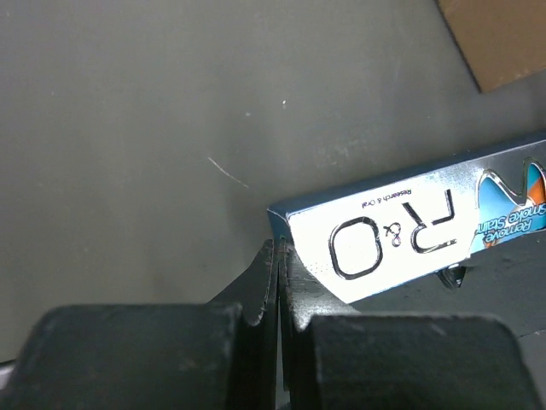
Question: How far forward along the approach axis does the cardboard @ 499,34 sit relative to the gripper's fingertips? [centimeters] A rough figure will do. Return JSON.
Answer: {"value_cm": 10}

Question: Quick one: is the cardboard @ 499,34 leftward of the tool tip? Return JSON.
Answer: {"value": false}

